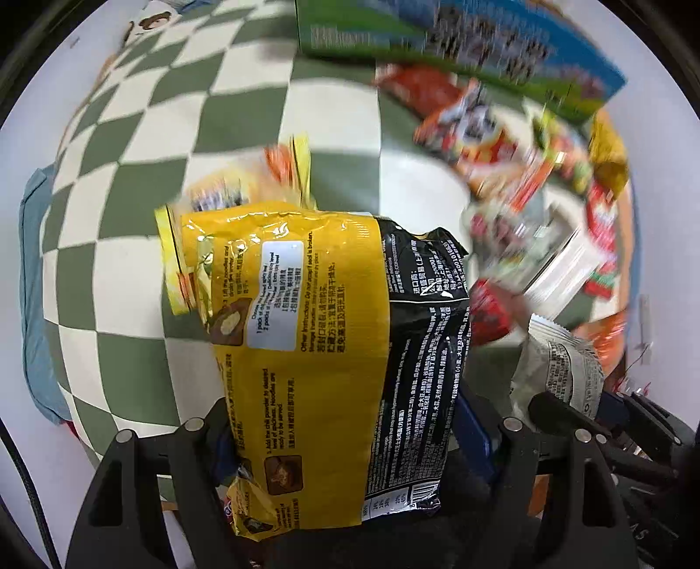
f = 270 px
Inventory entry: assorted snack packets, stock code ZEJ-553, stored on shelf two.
please estimate depth for point [491, 438]
(Unit: cm) Tell me briefly. Approximately 6.8 centimeters.
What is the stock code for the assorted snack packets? ZEJ-553
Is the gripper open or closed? Open, around the package
How far off is the desk near [332, 117] from whoever took this picture (cm)? Answer in a sentence. That's 18.5 centimeters.
Tell me the distance between the camera and point [516, 127]. (Unit: cm) Tell me briefly. Estimated at 19.1 centimeters.
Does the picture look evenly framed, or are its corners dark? The corners are dark
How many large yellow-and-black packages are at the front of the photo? There is one large yellow-and-black package.
In terms of depth, which comes first from the camera: point [177, 407] or point [395, 355]? Answer in a sentence. Point [395, 355] is closest.
